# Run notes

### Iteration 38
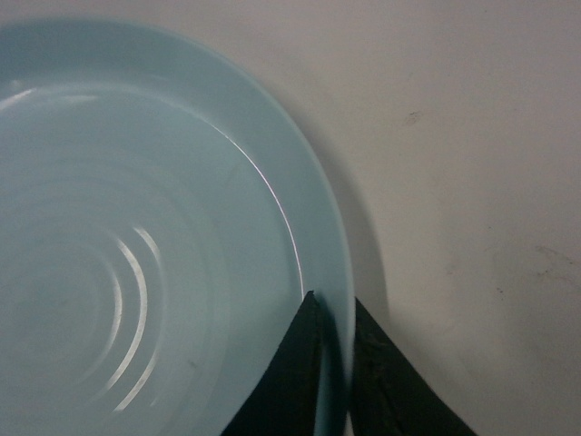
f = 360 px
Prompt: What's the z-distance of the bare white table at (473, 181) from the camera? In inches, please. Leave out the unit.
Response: 4.3

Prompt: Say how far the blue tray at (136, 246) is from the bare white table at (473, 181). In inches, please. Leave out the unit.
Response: 4.0


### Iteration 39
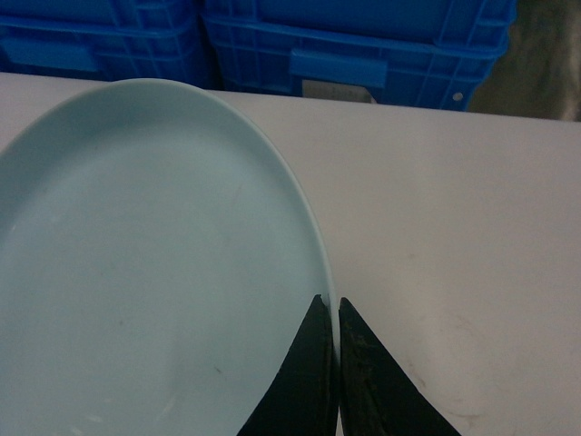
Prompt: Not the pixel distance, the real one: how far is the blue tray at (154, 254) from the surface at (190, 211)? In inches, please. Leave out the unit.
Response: 0.8

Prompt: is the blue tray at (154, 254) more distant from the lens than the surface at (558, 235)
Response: No.

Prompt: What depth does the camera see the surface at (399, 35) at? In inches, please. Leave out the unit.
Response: 14.3

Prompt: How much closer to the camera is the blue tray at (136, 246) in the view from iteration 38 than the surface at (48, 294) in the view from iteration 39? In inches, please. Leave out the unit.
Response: 1.5

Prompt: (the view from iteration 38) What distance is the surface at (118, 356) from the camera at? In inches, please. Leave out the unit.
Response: 3.9

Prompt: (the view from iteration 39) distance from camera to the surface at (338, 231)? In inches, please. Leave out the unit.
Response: 11.7

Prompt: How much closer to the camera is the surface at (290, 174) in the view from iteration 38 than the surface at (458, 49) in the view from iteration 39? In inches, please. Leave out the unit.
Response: 9.8

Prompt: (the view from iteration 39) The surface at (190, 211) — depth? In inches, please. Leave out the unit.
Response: 5.2

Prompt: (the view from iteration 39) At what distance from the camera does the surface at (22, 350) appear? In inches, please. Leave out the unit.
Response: 5.5

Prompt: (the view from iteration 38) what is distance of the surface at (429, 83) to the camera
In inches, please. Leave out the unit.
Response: 4.6

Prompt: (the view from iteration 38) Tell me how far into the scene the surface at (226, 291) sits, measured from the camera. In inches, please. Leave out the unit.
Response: 4.2

